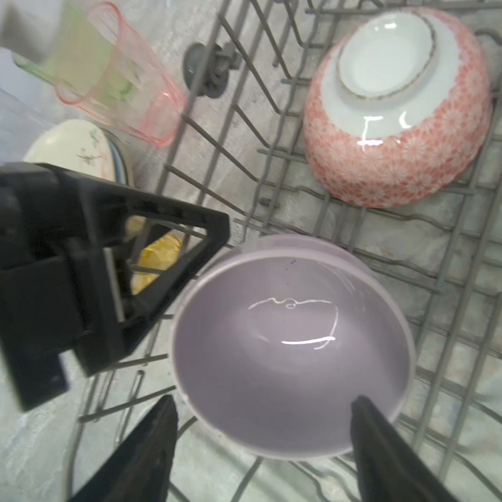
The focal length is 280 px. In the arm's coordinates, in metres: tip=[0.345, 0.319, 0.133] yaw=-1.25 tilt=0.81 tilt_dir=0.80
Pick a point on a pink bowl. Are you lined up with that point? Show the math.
Pink bowl: at (396, 130)
Going straight down, the gripper lands at: (332, 365)
Gap right in the picture ≈ 0.053 m
Gap up in the picture ≈ 0.119 m
Picture right, in the arm's axes = (cos(yaw), sin(yaw)) = (cos(-1.25), sin(-1.25)) = (0.315, -0.949)
Picture up, in the arm's axes = (-sin(yaw), cos(yaw)) = (0.949, 0.315)
Move = gap right · picture right + gap up · picture up = 0.053 · (0.315, -0.949) + 0.119 · (0.949, 0.315) = (0.130, -0.013) m
Goal = tip + move = (0.345, 0.319) + (0.130, -0.013) = (0.475, 0.306) m
Distance to move = √(0.130² + (-0.013)²) = 0.131 m
Lined up (within 0.02 m)? 0.131 ≥ 0.02, so no
